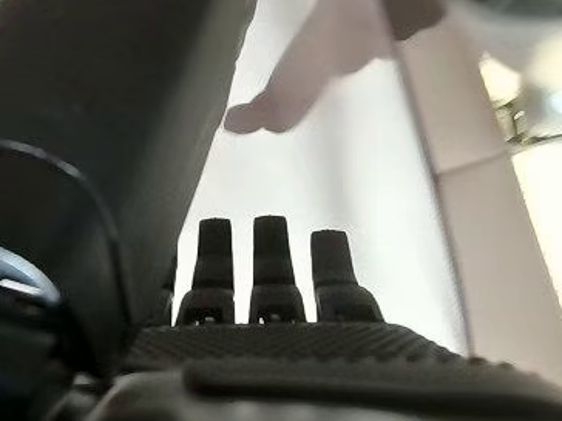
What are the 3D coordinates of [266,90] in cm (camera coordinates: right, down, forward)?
(-1.0, -8.0, 30.8)

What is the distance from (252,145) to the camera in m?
0.30

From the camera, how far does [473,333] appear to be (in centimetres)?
43.5

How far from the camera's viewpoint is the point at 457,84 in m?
0.43

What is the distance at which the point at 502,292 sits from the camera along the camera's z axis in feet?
1.45

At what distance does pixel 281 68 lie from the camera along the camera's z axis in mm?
315

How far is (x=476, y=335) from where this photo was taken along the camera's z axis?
0.43m

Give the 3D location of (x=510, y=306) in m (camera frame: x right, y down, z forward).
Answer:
(0.194, 0.082, 0.441)

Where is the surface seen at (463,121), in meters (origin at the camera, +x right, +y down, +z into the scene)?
(0.155, -0.078, 0.435)

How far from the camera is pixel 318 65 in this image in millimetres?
331

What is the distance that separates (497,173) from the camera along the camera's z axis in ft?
1.45

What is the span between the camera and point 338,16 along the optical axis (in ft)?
1.17

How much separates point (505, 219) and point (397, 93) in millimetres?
152
